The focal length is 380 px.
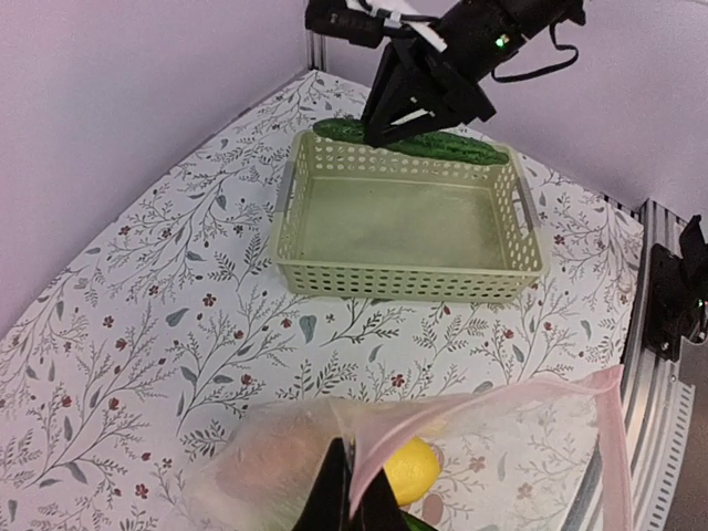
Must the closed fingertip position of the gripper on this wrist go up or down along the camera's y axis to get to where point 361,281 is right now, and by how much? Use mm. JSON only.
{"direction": "up", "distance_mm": 30}

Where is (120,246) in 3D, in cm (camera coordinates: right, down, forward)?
(-32.8, -2.1, 46.9)

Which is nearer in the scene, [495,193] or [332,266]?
[332,266]

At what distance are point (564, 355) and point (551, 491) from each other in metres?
0.161

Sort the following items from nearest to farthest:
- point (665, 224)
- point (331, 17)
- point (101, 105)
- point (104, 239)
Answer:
point (331, 17)
point (101, 105)
point (104, 239)
point (665, 224)

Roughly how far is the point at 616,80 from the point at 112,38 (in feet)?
2.404

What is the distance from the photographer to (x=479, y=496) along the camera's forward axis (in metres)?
0.311

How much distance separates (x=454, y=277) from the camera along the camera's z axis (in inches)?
14.74

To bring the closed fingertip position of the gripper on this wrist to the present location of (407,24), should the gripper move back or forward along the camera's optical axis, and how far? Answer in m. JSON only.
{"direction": "forward", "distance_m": 0.129}

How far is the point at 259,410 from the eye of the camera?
0.358 m

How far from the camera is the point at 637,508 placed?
27.9cm

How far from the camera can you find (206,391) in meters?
0.368

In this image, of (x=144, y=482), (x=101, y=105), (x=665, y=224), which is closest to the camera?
(x=144, y=482)

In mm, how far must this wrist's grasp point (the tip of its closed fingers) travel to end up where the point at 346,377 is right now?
297

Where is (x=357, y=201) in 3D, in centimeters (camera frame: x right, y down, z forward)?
(1.0, -8.0, 50.8)

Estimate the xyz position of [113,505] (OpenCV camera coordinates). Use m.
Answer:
(-0.253, 0.261, 0.289)

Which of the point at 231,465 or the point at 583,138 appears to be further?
the point at 583,138

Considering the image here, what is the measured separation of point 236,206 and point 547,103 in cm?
53.4

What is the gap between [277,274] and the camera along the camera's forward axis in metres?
0.449

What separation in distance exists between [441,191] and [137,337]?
0.448 metres

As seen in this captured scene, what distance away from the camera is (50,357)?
0.374 meters

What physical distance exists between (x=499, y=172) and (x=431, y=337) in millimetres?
254

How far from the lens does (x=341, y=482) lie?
7.0 centimetres

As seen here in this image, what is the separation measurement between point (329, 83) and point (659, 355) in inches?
28.72

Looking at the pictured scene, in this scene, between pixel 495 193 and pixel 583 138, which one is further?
pixel 583 138

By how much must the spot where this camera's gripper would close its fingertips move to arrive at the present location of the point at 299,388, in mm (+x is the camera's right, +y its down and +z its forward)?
(-53, 81, 281)

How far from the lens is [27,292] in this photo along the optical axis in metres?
0.409
